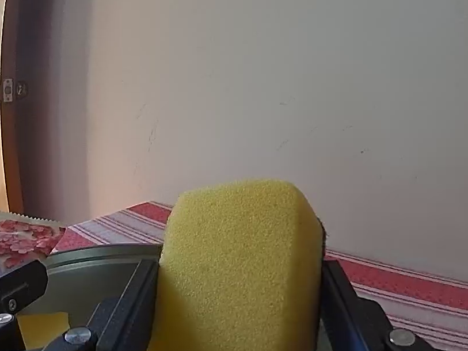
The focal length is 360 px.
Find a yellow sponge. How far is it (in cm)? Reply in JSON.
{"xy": [238, 281], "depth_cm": 9.8}
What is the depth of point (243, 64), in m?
0.477
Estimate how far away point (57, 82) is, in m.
0.740
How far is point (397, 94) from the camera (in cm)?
37.4
